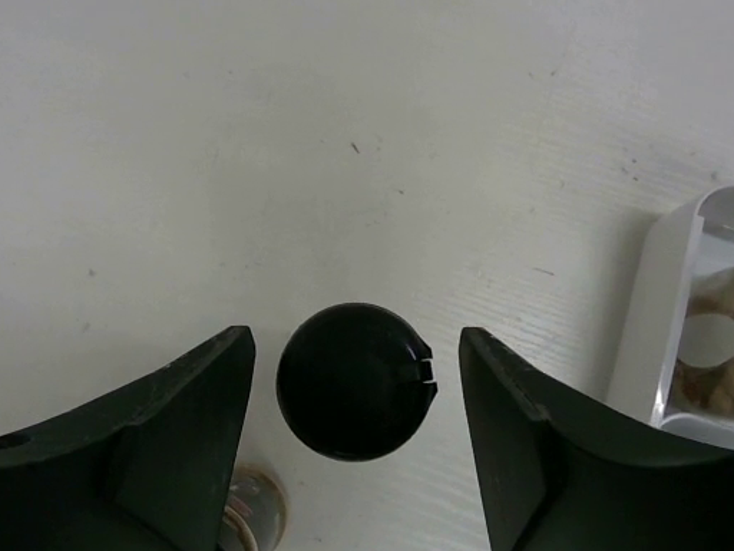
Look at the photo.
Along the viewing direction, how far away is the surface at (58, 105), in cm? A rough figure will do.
27
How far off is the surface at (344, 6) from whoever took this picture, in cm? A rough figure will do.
28
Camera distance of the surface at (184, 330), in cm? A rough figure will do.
25
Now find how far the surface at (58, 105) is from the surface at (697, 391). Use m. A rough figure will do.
0.32
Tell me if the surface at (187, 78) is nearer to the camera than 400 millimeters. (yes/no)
yes
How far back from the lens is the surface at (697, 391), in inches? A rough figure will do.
9
